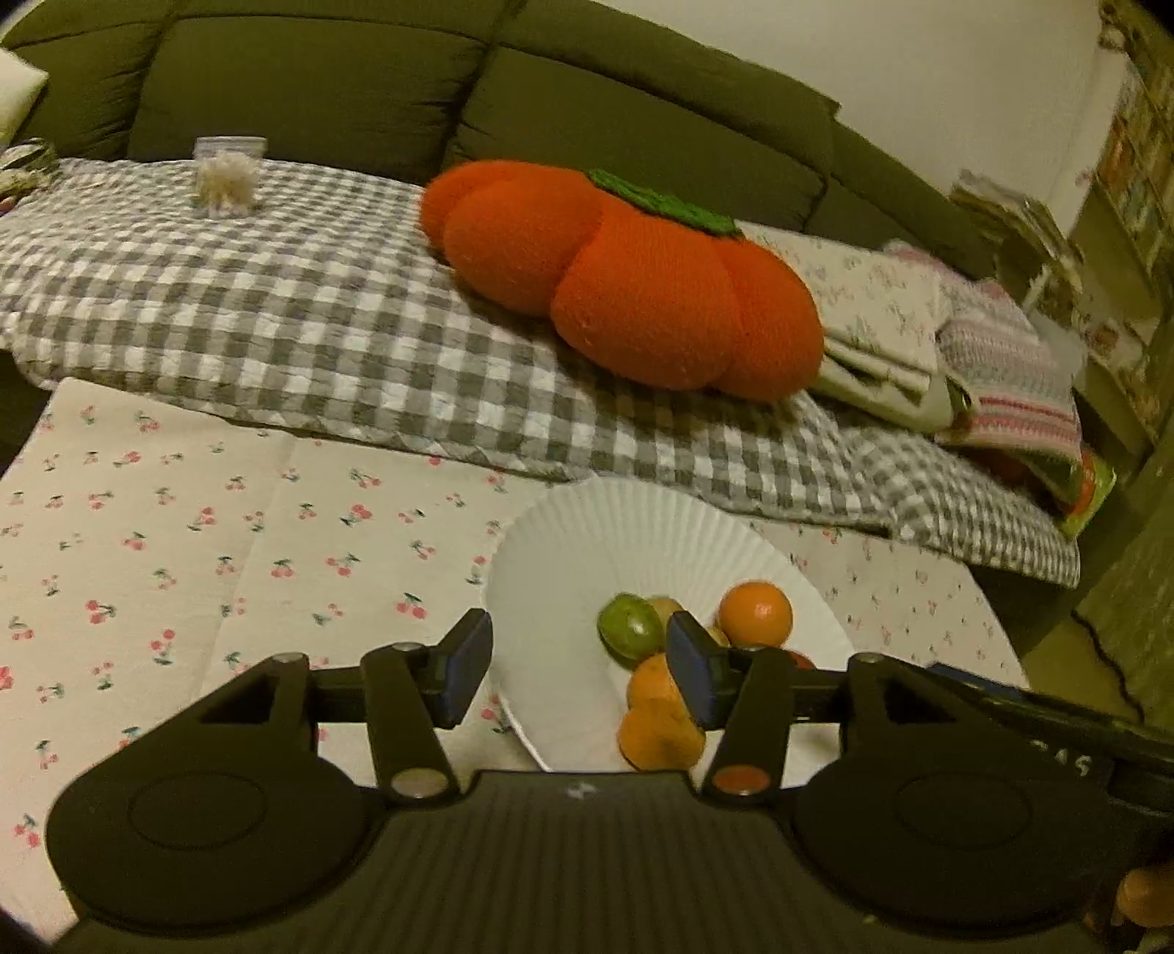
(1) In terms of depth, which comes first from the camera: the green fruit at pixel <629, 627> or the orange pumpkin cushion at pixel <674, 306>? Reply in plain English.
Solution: For the green fruit at pixel <629, 627> versus the orange pumpkin cushion at pixel <674, 306>, closer to the camera is the green fruit.
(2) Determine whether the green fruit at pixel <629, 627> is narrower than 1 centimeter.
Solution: No.
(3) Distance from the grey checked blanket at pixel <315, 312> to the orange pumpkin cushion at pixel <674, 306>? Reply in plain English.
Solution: The grey checked blanket at pixel <315, 312> lies at a distance from the orange pumpkin cushion at pixel <674, 306> of about 22.9 centimeters.
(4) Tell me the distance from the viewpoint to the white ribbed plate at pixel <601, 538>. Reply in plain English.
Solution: The scene depth at the white ribbed plate at pixel <601, 538> is 28.5 centimeters.
